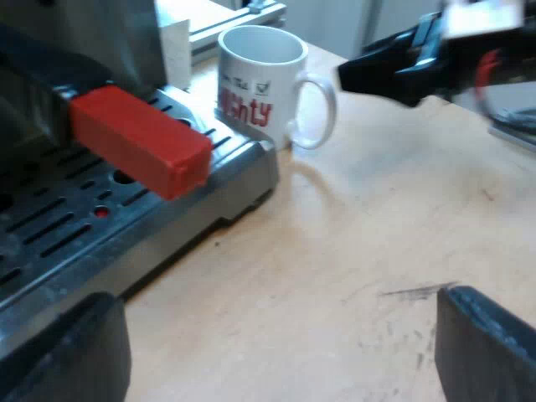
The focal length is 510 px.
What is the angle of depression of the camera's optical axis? 40 degrees.
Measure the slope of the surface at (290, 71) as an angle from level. 87 degrees.
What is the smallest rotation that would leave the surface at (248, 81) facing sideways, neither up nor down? 3 degrees.
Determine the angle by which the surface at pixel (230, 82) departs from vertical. 3 degrees.
